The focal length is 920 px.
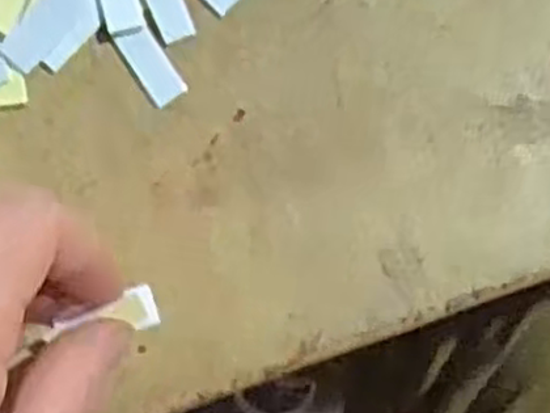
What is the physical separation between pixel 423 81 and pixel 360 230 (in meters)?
0.05

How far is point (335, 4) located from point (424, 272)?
84mm

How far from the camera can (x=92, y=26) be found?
269 millimetres

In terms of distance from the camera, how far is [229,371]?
0.832 feet

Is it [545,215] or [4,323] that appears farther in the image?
[545,215]

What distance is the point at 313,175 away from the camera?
26.9cm

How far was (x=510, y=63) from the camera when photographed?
0.913 feet

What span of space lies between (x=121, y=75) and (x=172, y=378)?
89 millimetres

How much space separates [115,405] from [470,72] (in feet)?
0.47

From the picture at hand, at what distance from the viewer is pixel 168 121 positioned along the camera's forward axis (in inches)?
10.54

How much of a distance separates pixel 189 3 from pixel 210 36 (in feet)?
0.04

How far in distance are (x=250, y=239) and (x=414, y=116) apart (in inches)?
2.39

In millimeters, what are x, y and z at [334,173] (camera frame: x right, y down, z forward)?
(17, -9, 269)

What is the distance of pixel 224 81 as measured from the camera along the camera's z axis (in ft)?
0.89

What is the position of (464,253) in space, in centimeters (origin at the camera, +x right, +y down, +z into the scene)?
(5.5, 1.4, 26.6)

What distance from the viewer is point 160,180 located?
26.5 centimetres

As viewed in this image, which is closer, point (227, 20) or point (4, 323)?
point (4, 323)

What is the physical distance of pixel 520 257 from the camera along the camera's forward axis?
0.27m

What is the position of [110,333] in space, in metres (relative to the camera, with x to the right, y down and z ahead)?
(-0.043, 0.033, 0.235)

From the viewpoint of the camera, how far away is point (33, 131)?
0.26 m
